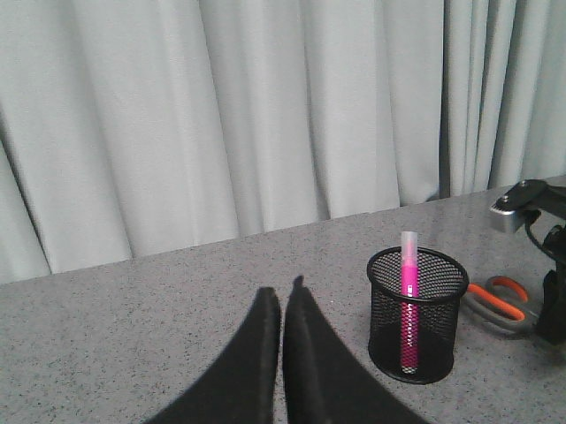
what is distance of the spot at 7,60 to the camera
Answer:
The spot at 7,60 sits 19 in from the camera.
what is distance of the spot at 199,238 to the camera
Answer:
The spot at 199,238 sits 26 in from the camera.
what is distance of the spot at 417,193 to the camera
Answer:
The spot at 417,193 sits 32 in from the camera.
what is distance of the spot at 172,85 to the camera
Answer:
The spot at 172,85 sits 21 in from the camera.
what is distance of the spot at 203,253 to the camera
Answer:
The spot at 203,253 sits 25 in from the camera.
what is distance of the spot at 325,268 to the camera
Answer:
The spot at 325,268 sits 23 in from the camera.
